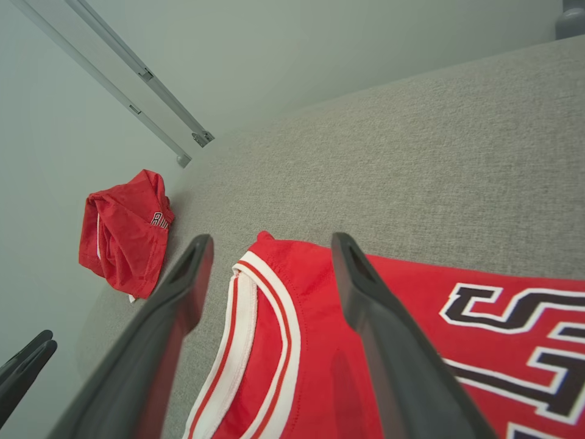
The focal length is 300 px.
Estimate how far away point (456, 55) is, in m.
0.514
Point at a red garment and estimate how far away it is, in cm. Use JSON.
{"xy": [127, 220], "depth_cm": 36.0}
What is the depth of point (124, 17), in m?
0.732
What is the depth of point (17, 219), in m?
0.663
